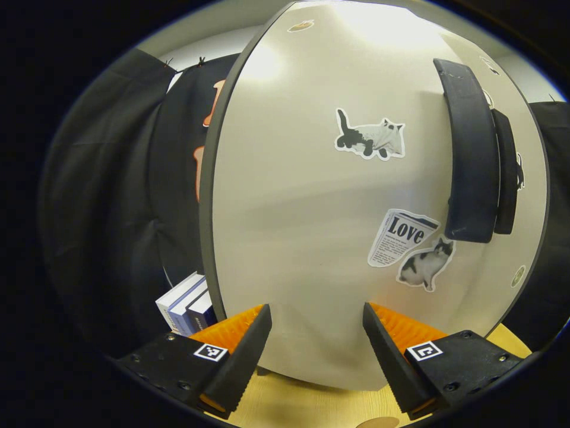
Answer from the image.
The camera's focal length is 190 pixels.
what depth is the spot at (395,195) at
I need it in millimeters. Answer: 138 mm
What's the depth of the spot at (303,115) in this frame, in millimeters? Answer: 151 mm
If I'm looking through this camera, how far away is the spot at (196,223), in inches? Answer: 28.7 in
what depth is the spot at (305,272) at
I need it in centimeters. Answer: 16.9 cm
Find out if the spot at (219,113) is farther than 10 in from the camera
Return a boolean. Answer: false
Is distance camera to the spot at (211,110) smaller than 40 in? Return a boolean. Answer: true
